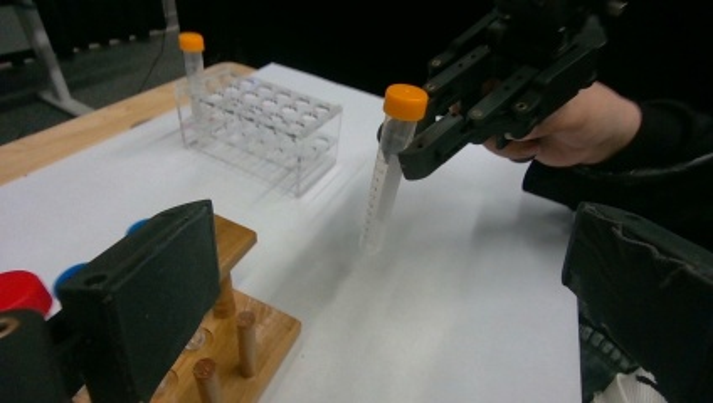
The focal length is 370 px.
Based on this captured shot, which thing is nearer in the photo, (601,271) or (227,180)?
(601,271)

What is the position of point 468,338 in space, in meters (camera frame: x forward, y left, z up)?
(0.275, -0.084, -0.103)

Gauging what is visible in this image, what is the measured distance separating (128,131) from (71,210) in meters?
0.135

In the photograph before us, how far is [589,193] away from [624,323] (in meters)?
0.314

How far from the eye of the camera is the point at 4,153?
0.390 meters

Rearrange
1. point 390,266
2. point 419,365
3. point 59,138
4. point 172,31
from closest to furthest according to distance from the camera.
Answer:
point 419,365
point 390,266
point 59,138
point 172,31

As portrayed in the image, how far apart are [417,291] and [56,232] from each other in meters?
0.300

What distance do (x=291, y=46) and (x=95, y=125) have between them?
0.831m

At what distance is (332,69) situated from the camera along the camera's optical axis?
109.7cm

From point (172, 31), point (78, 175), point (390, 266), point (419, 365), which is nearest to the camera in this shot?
point (419, 365)

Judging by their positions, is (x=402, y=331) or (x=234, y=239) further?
(x=402, y=331)

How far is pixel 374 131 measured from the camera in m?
0.498

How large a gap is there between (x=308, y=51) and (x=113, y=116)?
765 millimetres

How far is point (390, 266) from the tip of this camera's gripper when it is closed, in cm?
21.2

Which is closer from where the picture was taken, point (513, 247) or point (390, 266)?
point (390, 266)

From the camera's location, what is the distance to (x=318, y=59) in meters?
1.116

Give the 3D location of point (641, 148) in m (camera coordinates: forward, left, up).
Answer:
(0.286, -0.225, 0.042)

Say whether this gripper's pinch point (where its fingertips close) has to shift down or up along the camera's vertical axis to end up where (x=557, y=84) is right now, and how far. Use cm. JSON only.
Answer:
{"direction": "up", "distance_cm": 7.1}

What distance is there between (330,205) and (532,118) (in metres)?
0.216

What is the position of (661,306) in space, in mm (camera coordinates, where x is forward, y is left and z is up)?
(64, -54, -19)

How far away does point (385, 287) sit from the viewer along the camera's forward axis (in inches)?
11.82

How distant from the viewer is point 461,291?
12.18 inches

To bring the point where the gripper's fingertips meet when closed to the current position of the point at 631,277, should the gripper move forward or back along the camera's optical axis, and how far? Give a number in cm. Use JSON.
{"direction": "back", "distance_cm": 4.4}

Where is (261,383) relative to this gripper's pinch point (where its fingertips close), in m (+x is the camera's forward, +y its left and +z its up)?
(0.104, 0.066, -0.101)

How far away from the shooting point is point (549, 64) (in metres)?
0.202

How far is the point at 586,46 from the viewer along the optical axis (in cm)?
19.7

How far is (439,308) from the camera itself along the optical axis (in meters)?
0.292
